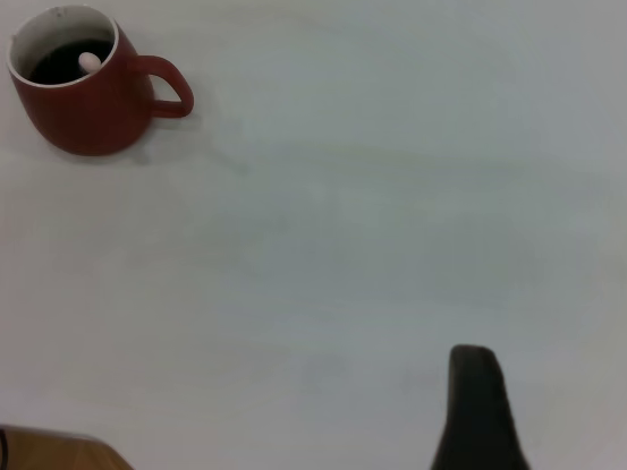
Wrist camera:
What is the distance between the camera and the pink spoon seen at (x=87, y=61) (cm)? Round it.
Approximately 53 centimetres.
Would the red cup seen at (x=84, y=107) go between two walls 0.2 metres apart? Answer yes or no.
yes
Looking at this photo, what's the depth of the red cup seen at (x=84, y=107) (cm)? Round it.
Roughly 50 centimetres.
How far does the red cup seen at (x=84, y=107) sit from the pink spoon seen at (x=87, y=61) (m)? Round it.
My estimate is 0.04 metres.
